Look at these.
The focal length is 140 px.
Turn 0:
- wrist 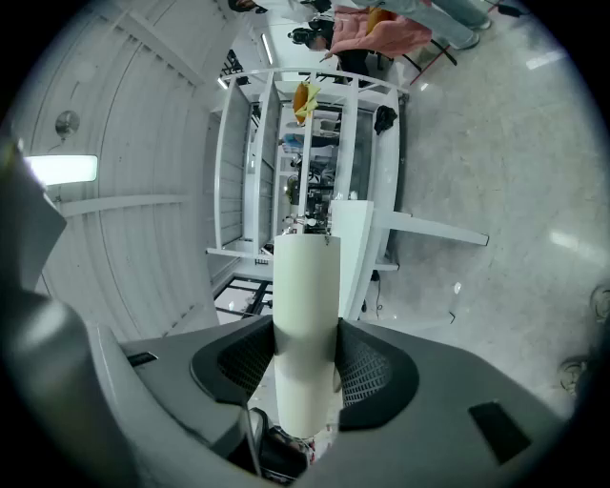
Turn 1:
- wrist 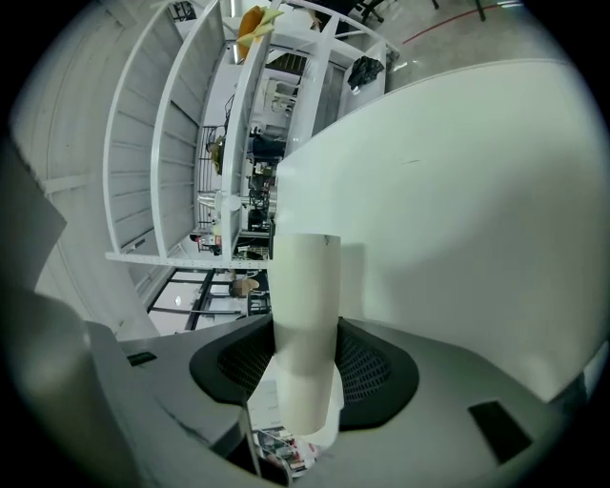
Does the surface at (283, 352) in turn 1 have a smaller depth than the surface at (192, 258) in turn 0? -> Yes
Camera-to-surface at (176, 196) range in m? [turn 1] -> 0.757 m
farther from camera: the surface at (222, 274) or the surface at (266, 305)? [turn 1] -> The surface at (222, 274)
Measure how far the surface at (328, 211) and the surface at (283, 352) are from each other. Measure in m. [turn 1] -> 0.127 m
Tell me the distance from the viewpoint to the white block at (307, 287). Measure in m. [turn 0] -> 0.082 m
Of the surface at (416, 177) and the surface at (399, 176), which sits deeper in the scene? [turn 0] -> The surface at (399, 176)
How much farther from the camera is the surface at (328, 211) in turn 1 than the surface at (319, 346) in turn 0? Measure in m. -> 0.059 m
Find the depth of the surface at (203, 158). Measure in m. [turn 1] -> 3.810 m
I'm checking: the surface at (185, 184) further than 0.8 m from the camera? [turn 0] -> Yes
